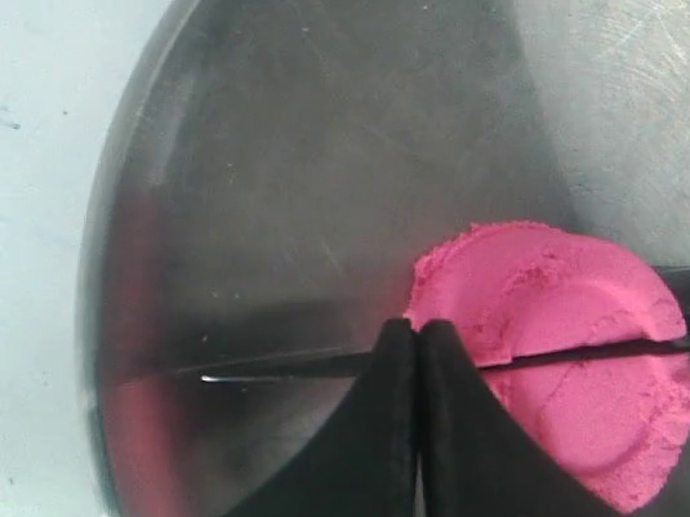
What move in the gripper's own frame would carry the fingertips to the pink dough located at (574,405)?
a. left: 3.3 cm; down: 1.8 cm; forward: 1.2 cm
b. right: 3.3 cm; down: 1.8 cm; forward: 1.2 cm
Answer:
b.
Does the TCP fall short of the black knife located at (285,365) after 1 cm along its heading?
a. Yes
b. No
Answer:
a.
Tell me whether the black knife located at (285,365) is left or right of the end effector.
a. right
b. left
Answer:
b.
